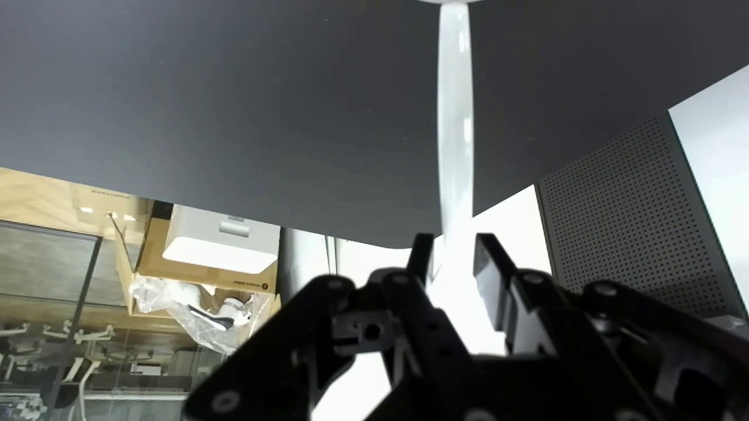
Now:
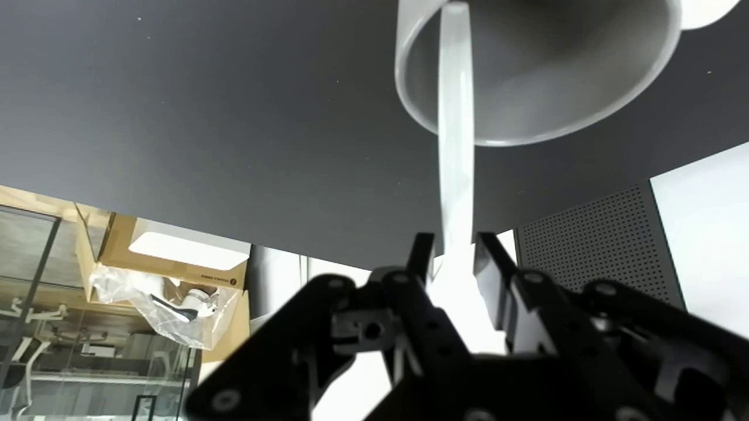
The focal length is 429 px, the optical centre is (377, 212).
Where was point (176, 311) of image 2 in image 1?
[213, 320]
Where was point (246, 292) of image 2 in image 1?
[278, 296]
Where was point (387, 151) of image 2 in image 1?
[386, 100]
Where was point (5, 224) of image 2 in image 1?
[52, 247]
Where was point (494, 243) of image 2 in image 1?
on the gripper
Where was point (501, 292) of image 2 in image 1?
on the gripper
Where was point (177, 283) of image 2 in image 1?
[211, 291]
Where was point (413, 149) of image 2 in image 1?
[412, 95]
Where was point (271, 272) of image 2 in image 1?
[301, 276]
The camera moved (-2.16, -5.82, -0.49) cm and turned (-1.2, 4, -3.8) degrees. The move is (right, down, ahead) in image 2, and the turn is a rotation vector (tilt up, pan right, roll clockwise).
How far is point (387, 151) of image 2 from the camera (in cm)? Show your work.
In image 1: (386, 100)
Lens distortion: small
With the camera's turn undone = (386, 100) rotated by (1.2, -4, 3.8) degrees = (364, 90)
Disparity in y = 90 - 151 = -61 px
Pixels from centre = 90 - 212 = -122 px
Depth = (focal length · move down - pixels from centre · move ahead) / disparity = (429 · (-5.82) - (-122) · (-0.49)) / (-61) = (-2496.78 - 59.78) / (-61) = -2556.56 / (-61) = 41.9 cm
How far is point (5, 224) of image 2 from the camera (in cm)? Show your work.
In image 1: (52, 247)
Lens distortion: small
With the camera's turn undone = (52, 247) rotated by (1.2, -4, 3.8) degrees = (1, 216)
Disparity in y = 216 - 224 = -8 px, too small to triangulate
Depth by eye ≈ 290.8 cm
